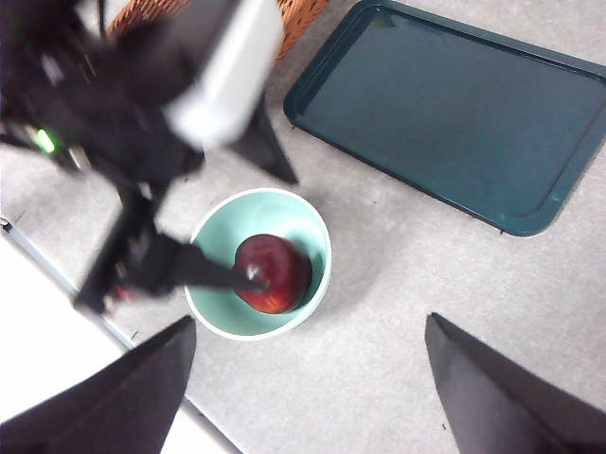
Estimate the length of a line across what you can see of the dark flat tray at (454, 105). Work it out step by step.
Actual size ≈ 27.0 cm
Opposite edges: (329, 38), (588, 165)
Size in pixels = sqrt((588 - 329)^2 + (165 - 38)^2) = 288 px
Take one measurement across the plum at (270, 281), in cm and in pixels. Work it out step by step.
Actual size ≈ 5.8 cm
Opposite edges: (265, 312), (278, 237)
Size in pixels = sqrt((278 - 265)^2 + (312 - 237)^2) = 76 px
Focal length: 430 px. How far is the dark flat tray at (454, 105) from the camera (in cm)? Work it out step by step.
Depth = focal length * actual size / size in pixels = 430 * 27.0 / 288 = 40.3 cm
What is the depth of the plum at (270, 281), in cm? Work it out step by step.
Depth = focal length * actual size / size in pixels = 430 * 5.8 / 76 = 32.8 cm
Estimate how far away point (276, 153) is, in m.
0.25
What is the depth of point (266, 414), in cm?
33.5
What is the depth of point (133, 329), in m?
0.39
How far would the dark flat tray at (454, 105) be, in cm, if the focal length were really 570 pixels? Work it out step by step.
Depth = focal length * actual size / size in pixels = 570 * 27.0 / 288 = 53.4 cm
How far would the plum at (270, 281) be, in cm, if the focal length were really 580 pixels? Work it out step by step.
Depth = focal length * actual size / size in pixels = 580 * 5.8 / 76 = 44.3 cm
